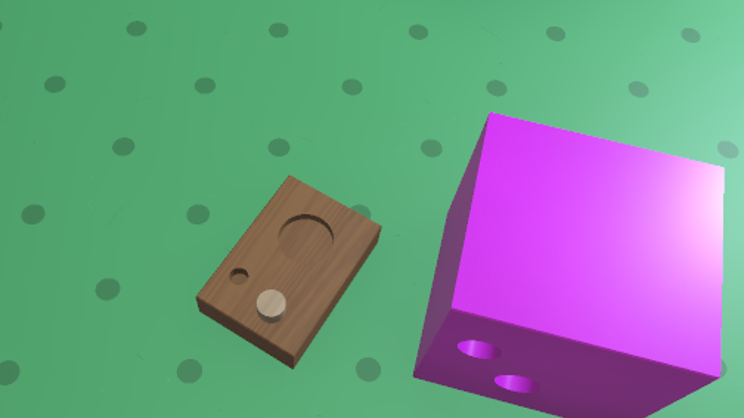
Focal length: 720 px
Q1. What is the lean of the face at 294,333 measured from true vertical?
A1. 90°

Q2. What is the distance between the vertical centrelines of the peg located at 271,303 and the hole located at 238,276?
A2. 0.7 inches

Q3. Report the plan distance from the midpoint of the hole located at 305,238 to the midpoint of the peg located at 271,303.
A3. 1.3 inches

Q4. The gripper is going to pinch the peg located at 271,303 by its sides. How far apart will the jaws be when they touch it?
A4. 0.4 inches

